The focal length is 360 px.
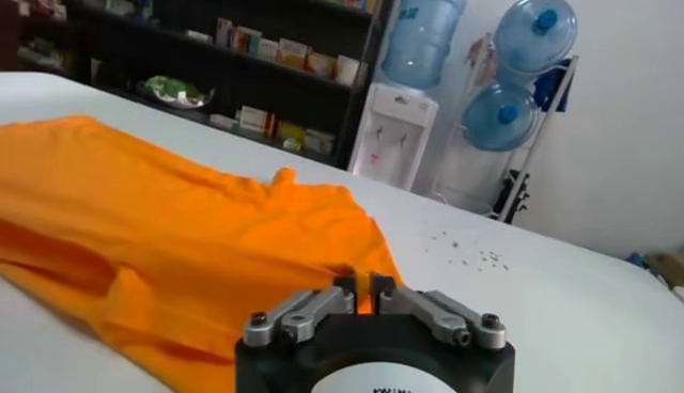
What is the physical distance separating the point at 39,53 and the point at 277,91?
1.49m

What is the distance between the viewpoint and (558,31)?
1.19 metres

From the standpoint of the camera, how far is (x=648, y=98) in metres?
1.57

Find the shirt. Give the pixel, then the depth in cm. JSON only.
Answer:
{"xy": [160, 246], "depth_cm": 30.8}

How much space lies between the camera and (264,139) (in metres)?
1.82

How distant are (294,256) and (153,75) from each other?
213.3 cm

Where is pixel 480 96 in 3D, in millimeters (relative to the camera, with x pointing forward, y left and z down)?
(1455, -554, -428)

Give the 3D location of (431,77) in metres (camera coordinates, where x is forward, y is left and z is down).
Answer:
(1.477, -0.357, -0.515)

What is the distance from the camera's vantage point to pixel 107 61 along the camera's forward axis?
2.02 meters

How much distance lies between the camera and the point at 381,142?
1540 mm

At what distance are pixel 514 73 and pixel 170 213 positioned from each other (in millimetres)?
1410

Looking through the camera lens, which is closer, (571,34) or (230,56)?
(571,34)

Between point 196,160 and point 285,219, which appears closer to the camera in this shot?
point 285,219

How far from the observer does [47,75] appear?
28.12 inches

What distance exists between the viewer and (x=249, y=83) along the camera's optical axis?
191.9 centimetres

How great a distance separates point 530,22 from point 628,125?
81.8 cm

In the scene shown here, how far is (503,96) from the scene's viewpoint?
1410mm

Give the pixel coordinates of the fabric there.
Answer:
[361,294]

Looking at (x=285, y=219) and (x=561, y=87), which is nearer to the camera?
(x=285, y=219)
